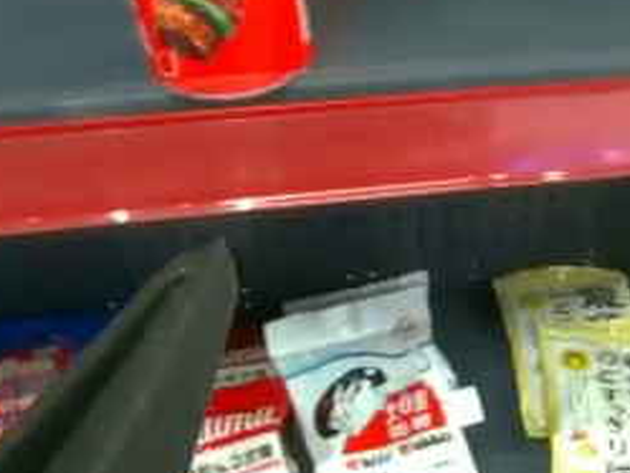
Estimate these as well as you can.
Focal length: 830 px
[request] At what distance from the camera does the point at (x=322, y=307) appear?
[reply] Somewhere near 802 mm.
[request] At what distance from the camera does the point at (x=403, y=221) appear?
[reply] Somewhere near 819 mm.
[request] At what distance from the camera does the point at (x=444, y=299) appear?
[reply] Somewhere near 838 mm.
[request] At what distance from the camera does the point at (x=578, y=299) appear?
[reply] Somewhere near 780 mm.
[request] At what distance from the camera does the point at (x=628, y=352) appear?
[reply] Somewhere near 720 mm.
[request] At what distance from the camera does the point at (x=284, y=249) appear?
[reply] Somewhere near 822 mm.
[request] Report the depth value at the point at (x=284, y=342).
[reply] Maybe 731 mm.
